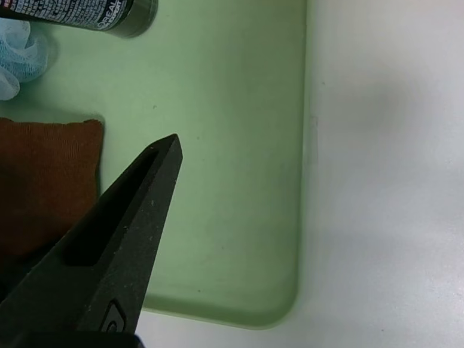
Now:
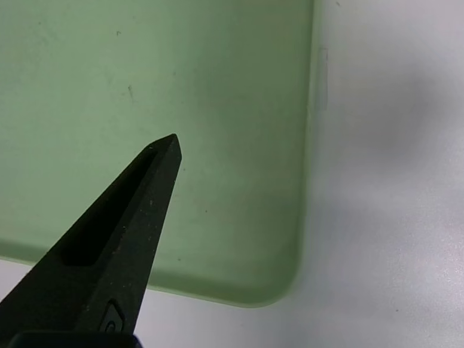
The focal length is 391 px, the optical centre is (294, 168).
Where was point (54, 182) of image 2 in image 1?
hidden
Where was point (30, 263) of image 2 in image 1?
hidden
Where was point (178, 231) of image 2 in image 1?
[198, 265]
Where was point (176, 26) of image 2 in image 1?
[198, 100]
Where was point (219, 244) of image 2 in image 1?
[232, 274]
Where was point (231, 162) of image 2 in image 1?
[242, 205]
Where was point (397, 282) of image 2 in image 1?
[380, 302]
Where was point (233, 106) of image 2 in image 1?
[243, 161]
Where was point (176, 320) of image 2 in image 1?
[194, 343]
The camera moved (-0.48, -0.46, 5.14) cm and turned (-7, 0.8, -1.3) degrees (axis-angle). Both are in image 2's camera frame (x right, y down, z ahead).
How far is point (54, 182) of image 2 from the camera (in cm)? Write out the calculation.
In image 1: hidden, so can't triangulate
Estimated depth: about 24.5 cm
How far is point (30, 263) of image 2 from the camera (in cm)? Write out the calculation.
In image 1: hidden, so can't triangulate
Estimated depth: about 25.7 cm
